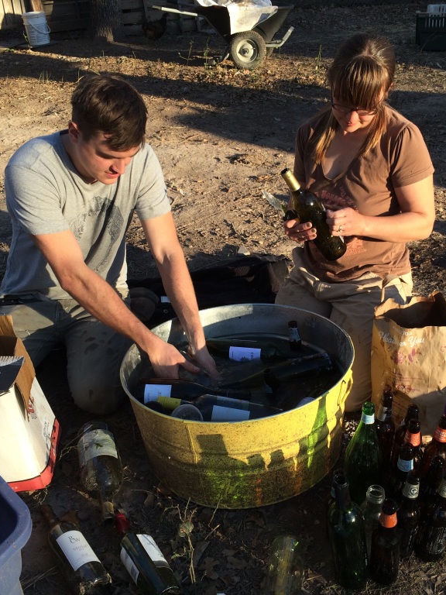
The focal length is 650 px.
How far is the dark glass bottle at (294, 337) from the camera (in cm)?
328.3
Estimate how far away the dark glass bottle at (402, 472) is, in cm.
275.6
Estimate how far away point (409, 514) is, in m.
2.596
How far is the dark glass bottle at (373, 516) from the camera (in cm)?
257.4
